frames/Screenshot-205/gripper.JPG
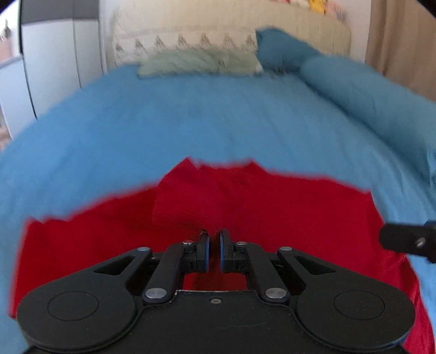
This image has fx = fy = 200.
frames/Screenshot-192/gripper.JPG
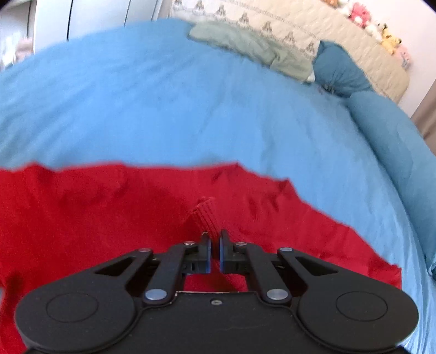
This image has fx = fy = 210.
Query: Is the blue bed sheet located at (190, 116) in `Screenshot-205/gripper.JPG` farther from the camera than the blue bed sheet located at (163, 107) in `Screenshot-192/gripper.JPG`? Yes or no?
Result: Yes
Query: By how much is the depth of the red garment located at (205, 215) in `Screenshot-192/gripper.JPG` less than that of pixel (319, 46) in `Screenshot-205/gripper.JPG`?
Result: 93.9 centimetres
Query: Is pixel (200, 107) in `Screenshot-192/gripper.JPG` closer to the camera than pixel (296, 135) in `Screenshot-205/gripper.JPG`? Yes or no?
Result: Yes
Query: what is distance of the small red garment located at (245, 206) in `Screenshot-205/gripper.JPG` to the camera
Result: Approx. 23.5 centimetres
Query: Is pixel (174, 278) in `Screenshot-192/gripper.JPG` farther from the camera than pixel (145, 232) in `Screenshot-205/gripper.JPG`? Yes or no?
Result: No
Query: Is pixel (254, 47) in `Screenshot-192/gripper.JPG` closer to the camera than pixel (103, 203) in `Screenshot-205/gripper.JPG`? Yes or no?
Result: No
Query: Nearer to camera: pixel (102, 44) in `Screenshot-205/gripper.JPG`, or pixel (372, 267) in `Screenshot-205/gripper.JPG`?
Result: Pixel (372, 267) in `Screenshot-205/gripper.JPG`
